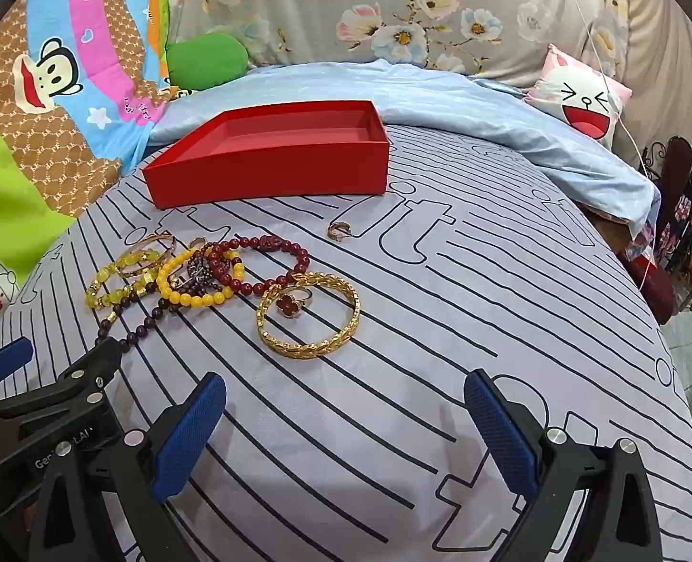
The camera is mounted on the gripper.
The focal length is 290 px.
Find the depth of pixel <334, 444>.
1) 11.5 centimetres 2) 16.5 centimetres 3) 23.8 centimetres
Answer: 1
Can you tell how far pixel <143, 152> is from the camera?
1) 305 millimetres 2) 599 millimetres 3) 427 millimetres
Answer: 3
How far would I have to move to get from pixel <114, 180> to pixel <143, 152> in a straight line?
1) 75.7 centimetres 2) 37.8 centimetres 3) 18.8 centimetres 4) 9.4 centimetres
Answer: 4
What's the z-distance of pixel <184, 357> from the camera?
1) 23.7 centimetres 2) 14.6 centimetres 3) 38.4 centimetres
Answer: 2
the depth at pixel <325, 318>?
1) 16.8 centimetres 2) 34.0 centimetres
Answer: 1
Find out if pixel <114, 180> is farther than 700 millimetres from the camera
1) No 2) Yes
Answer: 1
